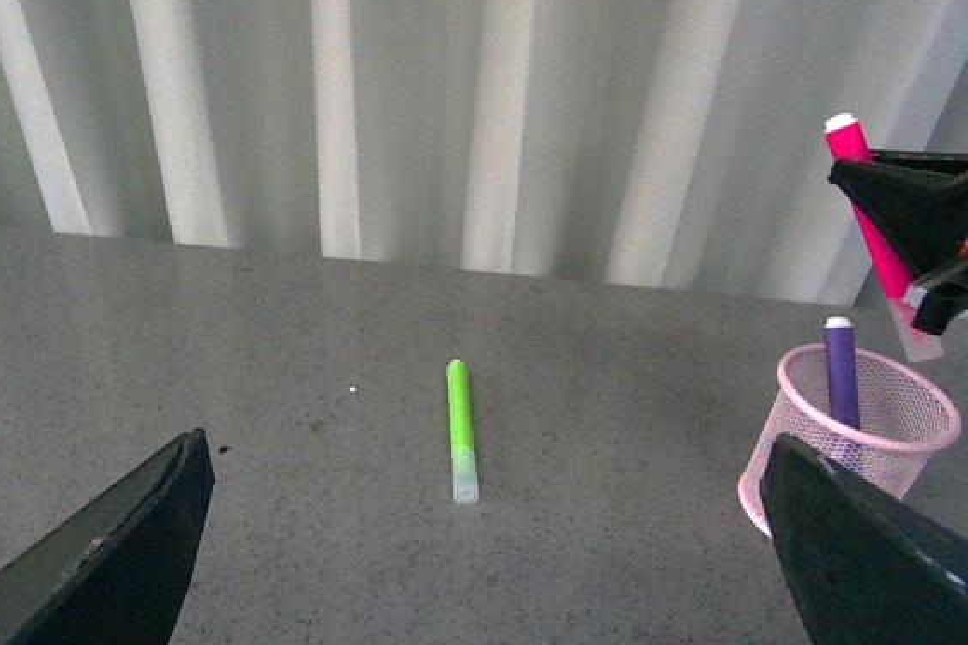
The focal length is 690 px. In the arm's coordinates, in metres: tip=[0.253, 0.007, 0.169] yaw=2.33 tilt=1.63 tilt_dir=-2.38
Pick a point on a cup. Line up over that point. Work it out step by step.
Cup: pixel (903, 414)
Where the gripper would land: below the image
Error right in the image ≈ 0.281 m
Error up in the image ≈ 0.249 m
Image right, in the arm's axes = (cos(yaw), sin(yaw)) = (cos(2.33), sin(2.33)) = (-0.688, 0.725)
Image up, in the arm's axes = (-sin(yaw), cos(yaw)) = (-0.725, -0.688)
Move = error right × image right + error up × image up = 0.281 × (-0.688, 0.725) + 0.249 × (-0.725, -0.688) = (-0.374, 0.032) m
Goal = tip + move = (0.253, 0.007) + (-0.374, 0.032) = (-0.121, 0.039) m
Distance to move = √((-0.374)² + 0.032²) = 0.375 m
Lined up to begin with (within 0.02 m)? 0.375 ≥ 0.02, so no
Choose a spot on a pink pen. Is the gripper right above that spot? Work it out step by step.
Pink pen: pixel (884, 256)
Where the gripper would land: below the image
Error right in the image ≈ 0.211 m
Error up in the image ≈ 0.217 m
Image right, in the arm's axes = (cos(yaw), sin(yaw)) = (cos(2.33), sin(2.33)) = (-0.688, 0.725)
Image up, in the arm's axes = (-sin(yaw), cos(yaw)) = (-0.725, -0.688)
Move = error right × image right + error up × image up = 0.211 × (-0.688, 0.725) + 0.217 × (-0.725, -0.688) = (-0.302, 0.004) m
Goal = tip + move = (0.253, 0.007) + (-0.302, 0.004) = (-0.049, 0.011) m
Distance to move = √((-0.302)² + 0.004²) = 0.302 m
Lined up (within 0.02 m)? 0.302 ≥ 0.02, so no
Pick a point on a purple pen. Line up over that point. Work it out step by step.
Purple pen: pixel (841, 371)
Where the gripper would land: below the image
Error right in the image ≈ 0.244 m
Error up in the image ≈ 0.262 m
Image right, in the arm's axes = (cos(yaw), sin(yaw)) = (cos(2.33), sin(2.33)) = (-0.688, 0.725)
Image up, in the arm's axes = (-sin(yaw), cos(yaw)) = (-0.725, -0.688)
Move = error right × image right + error up × image up = 0.244 × (-0.688, 0.725) + 0.262 × (-0.725, -0.688) = (-0.358, -0.003) m
Goal = tip + move = (0.253, 0.007) + (-0.358, -0.003) = (-0.105, 0.004) m
Distance to move = √((-0.358)² + (-0.003)²) = 0.358 m
Lined up to begin with (within 0.02 m)? 0.358 ≥ 0.02, so no
